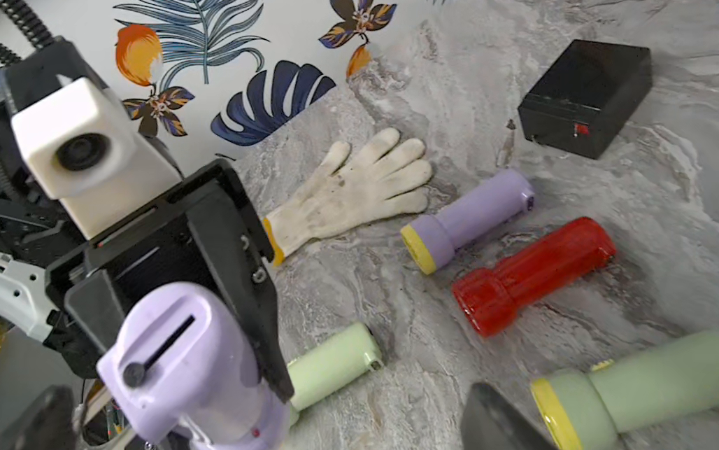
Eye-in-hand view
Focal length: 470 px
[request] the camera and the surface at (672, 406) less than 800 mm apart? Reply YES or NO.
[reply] YES
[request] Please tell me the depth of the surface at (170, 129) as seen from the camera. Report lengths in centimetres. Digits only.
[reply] 72.1
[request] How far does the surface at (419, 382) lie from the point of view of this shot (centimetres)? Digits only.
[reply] 43.2
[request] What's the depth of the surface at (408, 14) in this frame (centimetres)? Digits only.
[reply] 78.6
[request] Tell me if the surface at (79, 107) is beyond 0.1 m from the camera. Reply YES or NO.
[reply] YES
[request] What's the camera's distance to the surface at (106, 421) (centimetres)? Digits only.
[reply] 49.8
